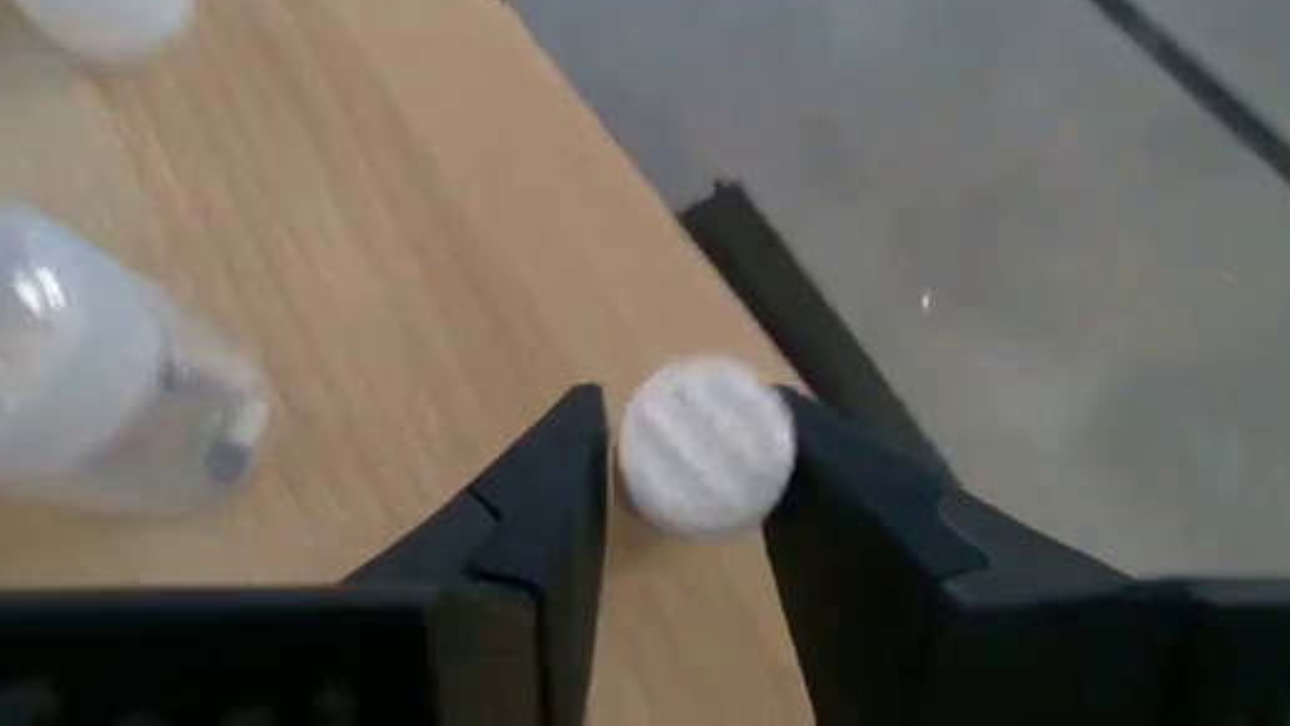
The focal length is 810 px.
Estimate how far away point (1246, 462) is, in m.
1.186
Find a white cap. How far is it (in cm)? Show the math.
Location: (707, 452)
Edge pixels: (707, 358), (707, 535)
Apparent size = 535 - 358 = 177 px
Real size ≈ 1.9 cm
Distance from the camera = focal length × real size / apparent size = 810 × 1.9 / 177 = 8.7 cm
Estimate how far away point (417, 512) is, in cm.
14.8
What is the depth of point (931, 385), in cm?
120.8
